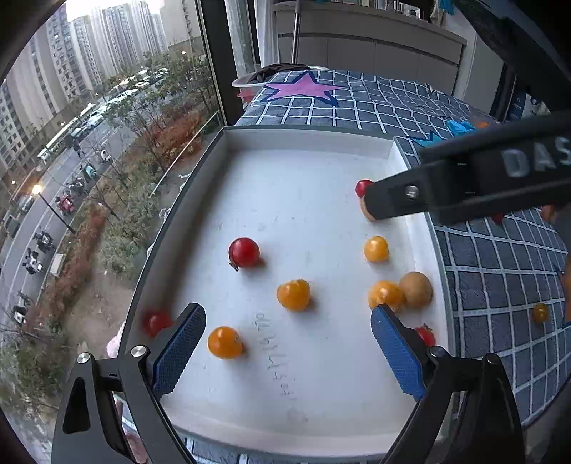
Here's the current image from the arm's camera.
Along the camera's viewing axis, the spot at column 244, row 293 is 0.155 metres out.
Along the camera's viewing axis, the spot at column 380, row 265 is 0.162 metres out.
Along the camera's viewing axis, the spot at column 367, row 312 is 0.142 metres out.
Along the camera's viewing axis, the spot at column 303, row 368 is 0.124 metres out.
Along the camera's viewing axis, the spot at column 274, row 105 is 0.341 metres out.
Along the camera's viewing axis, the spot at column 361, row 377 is 0.117 metres out.
